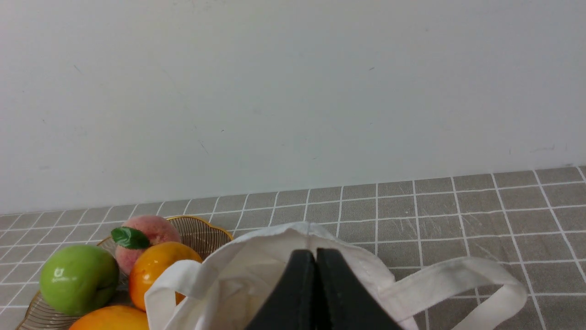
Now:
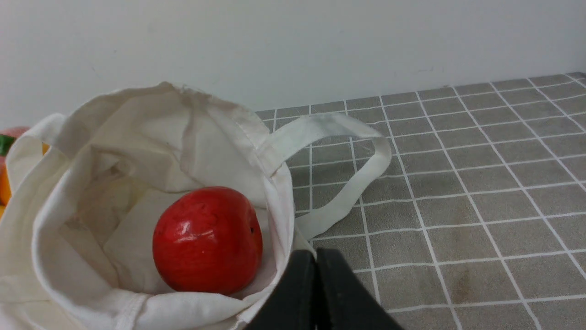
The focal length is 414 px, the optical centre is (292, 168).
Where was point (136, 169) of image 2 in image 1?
[255, 289]
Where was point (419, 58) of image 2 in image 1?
[539, 137]
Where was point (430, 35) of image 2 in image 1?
[553, 116]
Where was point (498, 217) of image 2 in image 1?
out of view
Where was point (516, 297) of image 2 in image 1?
out of view
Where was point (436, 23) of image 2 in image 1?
[561, 103]
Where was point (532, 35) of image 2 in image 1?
out of view
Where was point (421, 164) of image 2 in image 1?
[550, 279]
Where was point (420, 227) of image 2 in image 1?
out of view
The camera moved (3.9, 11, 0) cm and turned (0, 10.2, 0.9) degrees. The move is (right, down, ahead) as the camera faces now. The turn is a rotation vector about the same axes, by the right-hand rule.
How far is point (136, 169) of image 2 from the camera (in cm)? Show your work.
In image 1: (255, 289)
Lens distortion: small
With the camera's turn undone = (255, 289) rotated by (0, -10.2, -0.9) degrees = (181, 294)
Disparity in y = 294 − 169 = 125 px
Pixels from centre = 294 − 168 = 126 px
Depth = (focal length × move down − pixels from centre × move ahead) / disparity = (414 × 11 − 126 × 0) / 125 = (4554 − 0) / 125 = 4554 / 125 = 36.4 cm
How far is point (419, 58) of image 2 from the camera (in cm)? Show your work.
In image 1: (539, 137)
Lens distortion: small
With the camera's turn undone = (539, 137) rotated by (0, -10.2, -0.9) degrees = (447, 137)
Disparity in y = 137 − 58 = 79 px
Pixels from centre = 137 − 168 = -31 px
Depth = (focal length × move down − pixels from centre × move ahead) / disparity = (414 × 11 − (-31) × 0) / 79 = (4554 − 0) / 79 = 4554 / 79 = 57.6 cm
